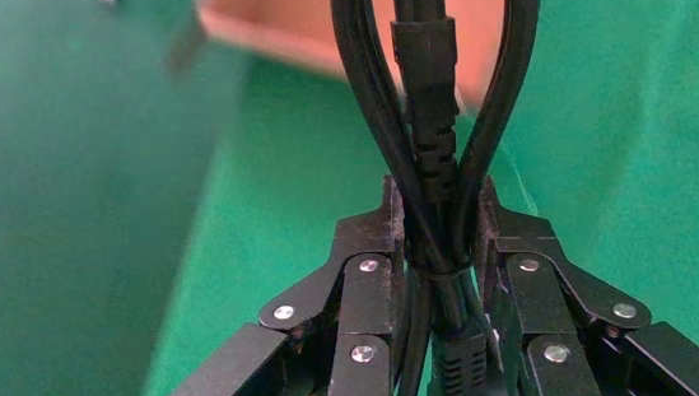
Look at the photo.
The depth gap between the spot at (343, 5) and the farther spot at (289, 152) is 239 mm.
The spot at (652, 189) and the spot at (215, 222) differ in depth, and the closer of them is the spot at (652, 189).
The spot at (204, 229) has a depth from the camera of 398 mm.
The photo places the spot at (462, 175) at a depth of 140 mm.
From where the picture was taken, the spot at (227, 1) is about 354 mm away.
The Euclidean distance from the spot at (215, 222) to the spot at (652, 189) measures 276 mm.
